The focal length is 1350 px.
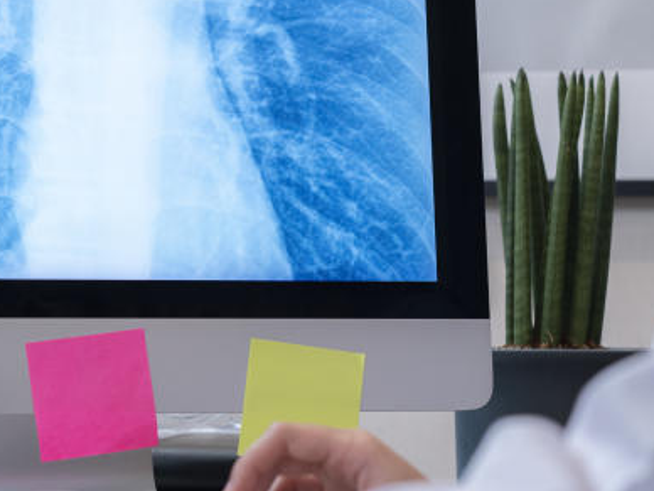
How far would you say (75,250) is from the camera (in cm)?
95

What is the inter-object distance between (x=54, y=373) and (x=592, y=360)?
41cm

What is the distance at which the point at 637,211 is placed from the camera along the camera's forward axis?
1.66m

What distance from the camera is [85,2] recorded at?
38.3 inches

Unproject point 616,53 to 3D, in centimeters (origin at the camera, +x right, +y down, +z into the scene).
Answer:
(36, -24, 166)

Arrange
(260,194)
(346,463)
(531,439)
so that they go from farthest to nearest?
(260,194), (346,463), (531,439)

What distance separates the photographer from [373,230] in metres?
0.98

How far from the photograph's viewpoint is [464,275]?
989 mm

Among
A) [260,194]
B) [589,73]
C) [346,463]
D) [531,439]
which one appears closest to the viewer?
[531,439]

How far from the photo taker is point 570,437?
18.4 inches

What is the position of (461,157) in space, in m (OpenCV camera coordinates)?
(0.10, -0.07, 1.01)

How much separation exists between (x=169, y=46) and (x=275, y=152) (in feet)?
0.36

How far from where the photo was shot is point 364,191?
0.99 metres

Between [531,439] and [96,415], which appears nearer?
[531,439]

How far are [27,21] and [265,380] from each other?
1.01 feet

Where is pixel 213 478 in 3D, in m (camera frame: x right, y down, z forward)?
(-0.09, 0.19, 1.14)

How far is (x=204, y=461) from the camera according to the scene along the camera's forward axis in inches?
44.9

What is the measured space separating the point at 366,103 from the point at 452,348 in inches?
7.5

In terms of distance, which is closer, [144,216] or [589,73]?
[144,216]

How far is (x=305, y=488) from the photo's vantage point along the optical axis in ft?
2.75

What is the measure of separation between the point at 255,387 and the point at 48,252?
0.57 ft

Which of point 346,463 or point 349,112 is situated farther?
point 349,112

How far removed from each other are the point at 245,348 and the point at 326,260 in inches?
3.5
